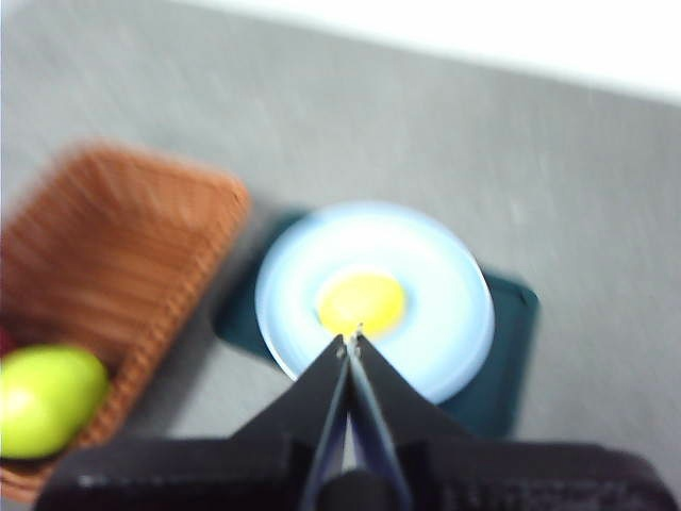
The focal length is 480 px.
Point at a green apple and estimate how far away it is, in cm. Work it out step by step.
Pixel: (53, 383)
Edge pixels: (54, 345), (54, 452)
Apparent size = 452 - 345 = 107 px
True size: about 7.2 cm
Depth = focal length * true size / apparent size = 480 * 7.2 / 107 = 32.3 cm
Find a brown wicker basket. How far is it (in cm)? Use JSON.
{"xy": [114, 249], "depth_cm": 46.6}
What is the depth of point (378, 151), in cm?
57.5
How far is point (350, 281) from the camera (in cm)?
38.7
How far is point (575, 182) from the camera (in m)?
0.541
